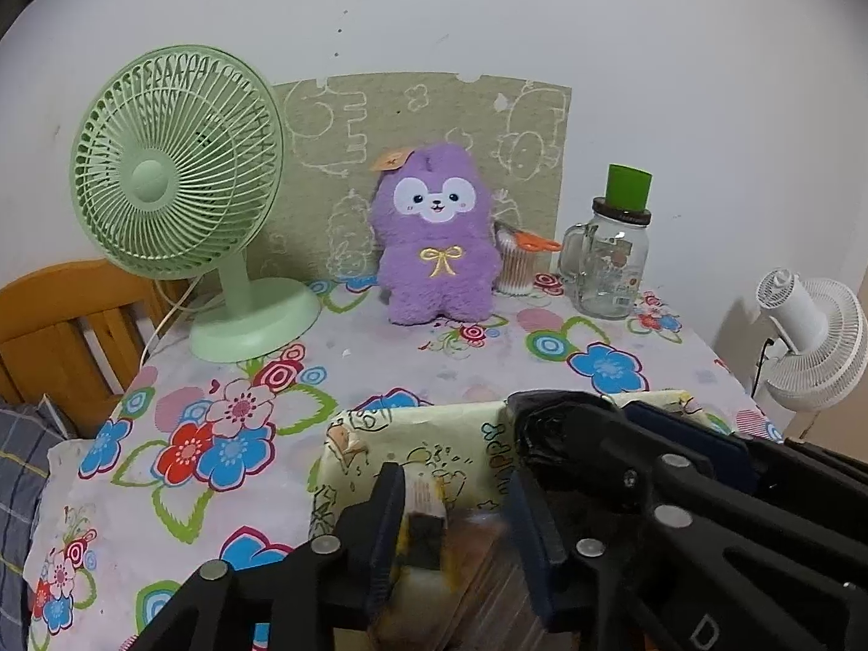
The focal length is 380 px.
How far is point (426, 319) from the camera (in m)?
0.409
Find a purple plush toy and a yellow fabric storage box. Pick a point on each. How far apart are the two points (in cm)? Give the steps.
Purple plush toy: pixel (434, 242), depth: about 37.7 cm
Yellow fabric storage box: pixel (425, 439), depth: about 17.7 cm
Offset in the image plane: about 16.9 cm
Depth offset = 37.7 - 17.7 = 20.0 cm
Distance = sqrt(offset in the image plane^2 + depth offset^2) = sqrt(16.9^2 + 20.0^2) = 26.2 cm
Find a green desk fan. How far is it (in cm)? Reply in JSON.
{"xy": [185, 193], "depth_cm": 21.1}
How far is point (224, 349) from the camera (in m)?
0.352
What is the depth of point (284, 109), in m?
0.351
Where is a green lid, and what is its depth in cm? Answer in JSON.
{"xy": [629, 189], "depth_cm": 34.9}
